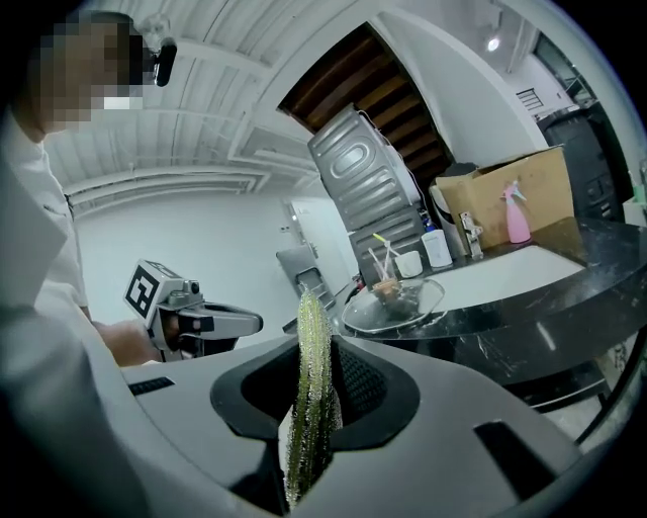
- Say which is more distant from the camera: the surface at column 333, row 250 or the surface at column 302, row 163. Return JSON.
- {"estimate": "surface at column 333, row 250"}
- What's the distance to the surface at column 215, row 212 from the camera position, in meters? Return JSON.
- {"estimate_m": 1.82}
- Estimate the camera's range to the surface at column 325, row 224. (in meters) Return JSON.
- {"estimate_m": 3.37}
